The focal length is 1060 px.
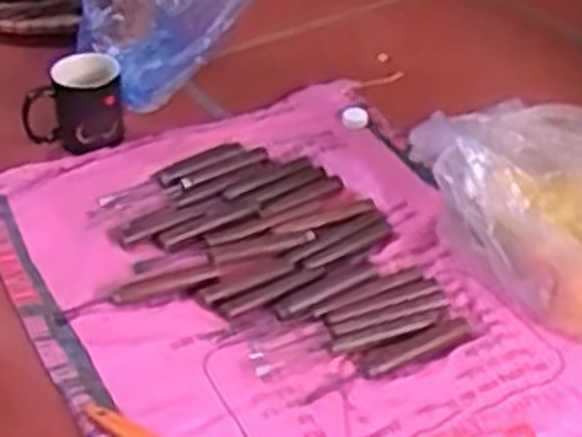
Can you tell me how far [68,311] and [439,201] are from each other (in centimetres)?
39.7

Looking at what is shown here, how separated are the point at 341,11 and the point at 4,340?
71.5cm

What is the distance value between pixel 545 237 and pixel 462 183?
8.8 cm

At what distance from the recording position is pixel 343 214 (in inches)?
43.34

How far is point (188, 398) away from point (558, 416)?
0.30m

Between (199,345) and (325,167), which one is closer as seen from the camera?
(199,345)

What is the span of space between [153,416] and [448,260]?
34.1 cm

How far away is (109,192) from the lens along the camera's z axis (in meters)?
1.11

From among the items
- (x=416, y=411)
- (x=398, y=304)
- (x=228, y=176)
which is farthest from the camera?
(x=228, y=176)

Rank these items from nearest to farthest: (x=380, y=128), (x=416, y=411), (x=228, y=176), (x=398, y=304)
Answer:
(x=416, y=411), (x=398, y=304), (x=228, y=176), (x=380, y=128)

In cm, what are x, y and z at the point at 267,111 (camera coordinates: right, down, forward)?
(-2.7, -12.4, 122.8)

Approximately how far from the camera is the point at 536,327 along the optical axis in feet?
3.25

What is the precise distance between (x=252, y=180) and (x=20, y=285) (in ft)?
0.91

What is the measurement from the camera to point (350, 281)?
3.360 feet

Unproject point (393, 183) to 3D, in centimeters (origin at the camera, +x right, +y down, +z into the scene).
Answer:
(10.7, -3.7, 114.2)

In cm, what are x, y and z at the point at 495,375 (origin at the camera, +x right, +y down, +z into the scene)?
(17.3, 13.2, 94.3)

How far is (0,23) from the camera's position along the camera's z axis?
1338mm

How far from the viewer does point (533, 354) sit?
960mm

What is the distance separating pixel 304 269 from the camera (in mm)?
1038

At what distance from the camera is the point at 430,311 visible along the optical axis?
3.256 feet

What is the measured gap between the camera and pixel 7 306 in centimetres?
97.3

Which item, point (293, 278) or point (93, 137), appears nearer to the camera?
point (293, 278)

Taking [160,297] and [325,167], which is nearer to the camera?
[160,297]
